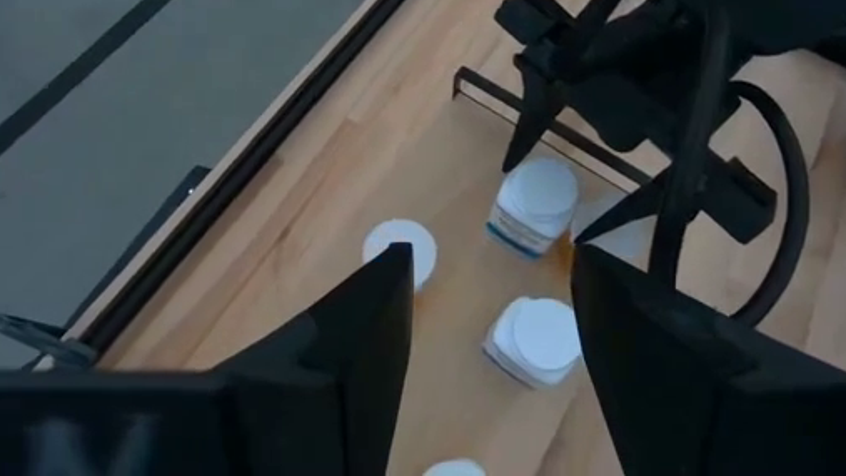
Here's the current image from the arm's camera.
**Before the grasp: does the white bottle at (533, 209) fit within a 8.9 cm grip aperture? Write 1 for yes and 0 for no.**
1

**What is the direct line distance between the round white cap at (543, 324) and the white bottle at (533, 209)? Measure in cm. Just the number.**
6.9

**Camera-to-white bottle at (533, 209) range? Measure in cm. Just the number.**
32.8

